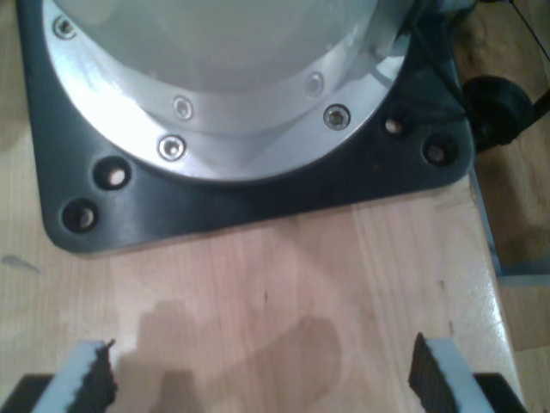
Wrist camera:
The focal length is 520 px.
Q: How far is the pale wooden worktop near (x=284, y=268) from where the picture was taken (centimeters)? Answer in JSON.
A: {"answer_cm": 17.5}
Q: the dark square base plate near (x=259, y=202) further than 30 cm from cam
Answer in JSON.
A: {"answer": false}
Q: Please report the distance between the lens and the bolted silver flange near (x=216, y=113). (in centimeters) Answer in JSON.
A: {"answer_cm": 15.9}
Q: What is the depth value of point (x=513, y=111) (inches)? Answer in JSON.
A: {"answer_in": 6.9}
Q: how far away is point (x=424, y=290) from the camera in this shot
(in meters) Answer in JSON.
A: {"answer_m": 0.174}
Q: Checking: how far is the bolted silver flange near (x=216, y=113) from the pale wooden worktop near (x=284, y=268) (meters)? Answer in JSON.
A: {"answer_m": 0.055}
